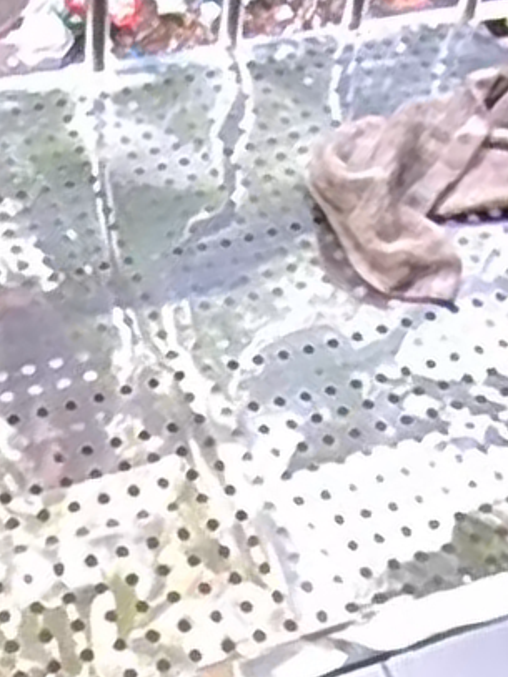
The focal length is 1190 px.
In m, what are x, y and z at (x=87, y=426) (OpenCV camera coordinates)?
(-0.102, 0.054, 0.728)

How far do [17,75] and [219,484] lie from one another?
0.400 meters

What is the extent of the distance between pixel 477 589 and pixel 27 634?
0.249 m

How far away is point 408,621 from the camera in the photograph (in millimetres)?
665

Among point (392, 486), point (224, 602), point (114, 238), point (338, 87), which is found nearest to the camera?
point (224, 602)

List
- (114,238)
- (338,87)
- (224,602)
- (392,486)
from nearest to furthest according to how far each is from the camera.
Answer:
1. (224,602)
2. (392,486)
3. (114,238)
4. (338,87)

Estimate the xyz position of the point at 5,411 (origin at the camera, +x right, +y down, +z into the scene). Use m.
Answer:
(-0.152, 0.045, 0.730)

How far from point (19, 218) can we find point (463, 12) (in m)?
0.451

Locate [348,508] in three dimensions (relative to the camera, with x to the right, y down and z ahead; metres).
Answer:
(0.055, 0.099, 0.710)

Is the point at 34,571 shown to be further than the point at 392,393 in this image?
No

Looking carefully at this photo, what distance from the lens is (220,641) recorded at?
0.646 m

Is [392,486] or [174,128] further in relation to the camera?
[174,128]

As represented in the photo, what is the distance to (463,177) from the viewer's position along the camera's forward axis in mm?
880

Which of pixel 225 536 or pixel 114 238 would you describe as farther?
pixel 114 238

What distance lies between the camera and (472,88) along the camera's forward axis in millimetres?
898

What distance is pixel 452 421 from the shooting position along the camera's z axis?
75.9cm

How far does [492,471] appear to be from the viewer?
74.2 cm

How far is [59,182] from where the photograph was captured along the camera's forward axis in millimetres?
872

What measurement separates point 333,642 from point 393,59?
52.3 centimetres

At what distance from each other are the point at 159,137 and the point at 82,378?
23.8 centimetres

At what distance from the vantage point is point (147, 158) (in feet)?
2.916

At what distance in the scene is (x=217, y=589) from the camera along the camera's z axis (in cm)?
66.5

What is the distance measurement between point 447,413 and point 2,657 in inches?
12.21
